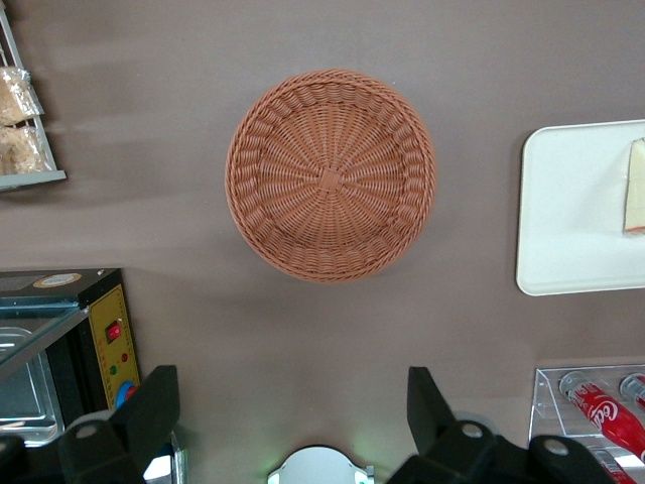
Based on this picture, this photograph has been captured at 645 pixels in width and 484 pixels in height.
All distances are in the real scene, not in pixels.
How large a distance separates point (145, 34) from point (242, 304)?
1.382 feet

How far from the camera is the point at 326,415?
27.78 inches

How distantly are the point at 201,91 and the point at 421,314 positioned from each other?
488 millimetres

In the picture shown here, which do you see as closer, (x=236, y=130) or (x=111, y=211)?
(x=236, y=130)

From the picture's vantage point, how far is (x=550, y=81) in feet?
1.835

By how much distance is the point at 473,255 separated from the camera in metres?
0.627

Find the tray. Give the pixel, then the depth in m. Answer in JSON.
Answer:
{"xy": [569, 212], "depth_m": 0.607}

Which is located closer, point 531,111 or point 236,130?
point 236,130

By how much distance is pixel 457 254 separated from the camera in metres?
0.627

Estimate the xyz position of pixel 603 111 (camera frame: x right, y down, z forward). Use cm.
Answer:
(40.7, -19.9, 57.0)

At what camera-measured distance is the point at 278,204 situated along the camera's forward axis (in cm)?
59.3

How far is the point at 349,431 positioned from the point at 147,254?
0.471m

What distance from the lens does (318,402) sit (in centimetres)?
69.8

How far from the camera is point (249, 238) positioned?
56.5 cm

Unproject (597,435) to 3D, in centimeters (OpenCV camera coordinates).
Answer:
(49.7, 34.4, 71.2)

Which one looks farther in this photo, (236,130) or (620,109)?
(620,109)

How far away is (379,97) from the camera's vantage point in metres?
0.518

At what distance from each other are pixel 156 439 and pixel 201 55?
0.552 meters
